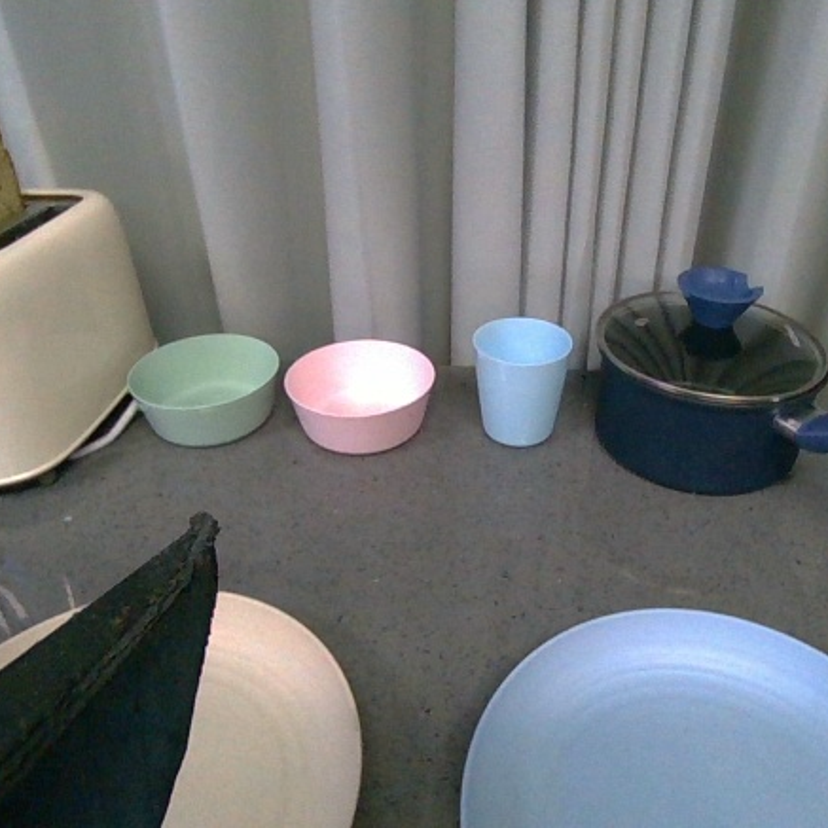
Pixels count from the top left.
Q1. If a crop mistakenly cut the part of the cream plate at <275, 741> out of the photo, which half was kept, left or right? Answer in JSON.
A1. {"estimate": "right"}

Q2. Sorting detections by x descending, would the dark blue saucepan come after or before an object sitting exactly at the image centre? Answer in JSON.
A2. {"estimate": "before"}

